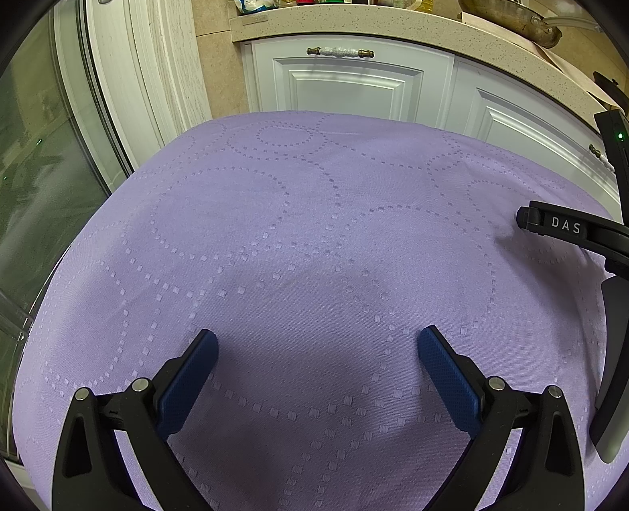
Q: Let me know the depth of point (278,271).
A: 4.8 inches
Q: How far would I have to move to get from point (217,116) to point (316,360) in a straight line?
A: 19.3 inches
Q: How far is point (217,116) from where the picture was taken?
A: 16.1 inches
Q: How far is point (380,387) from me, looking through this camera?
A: 3.5 inches
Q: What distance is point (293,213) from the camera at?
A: 5.7 inches
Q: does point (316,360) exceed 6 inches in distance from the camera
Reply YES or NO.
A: NO
